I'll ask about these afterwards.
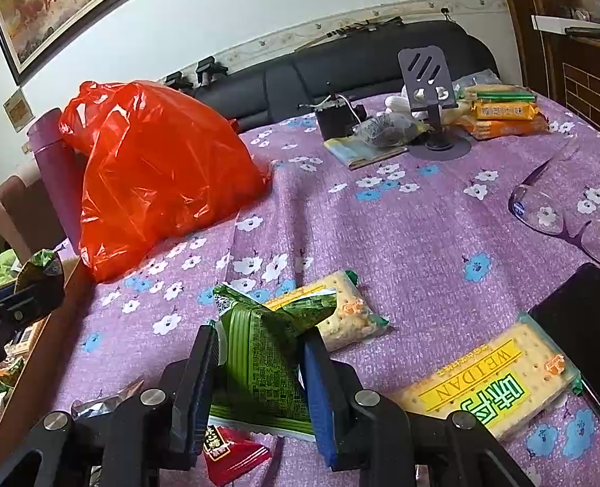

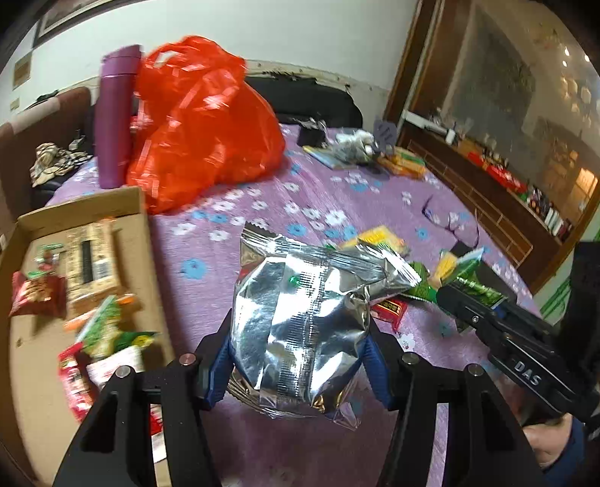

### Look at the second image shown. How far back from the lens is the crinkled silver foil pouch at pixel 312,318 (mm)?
89

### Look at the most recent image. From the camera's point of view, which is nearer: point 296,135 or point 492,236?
point 296,135

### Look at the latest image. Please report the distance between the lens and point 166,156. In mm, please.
232

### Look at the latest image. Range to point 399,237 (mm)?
323

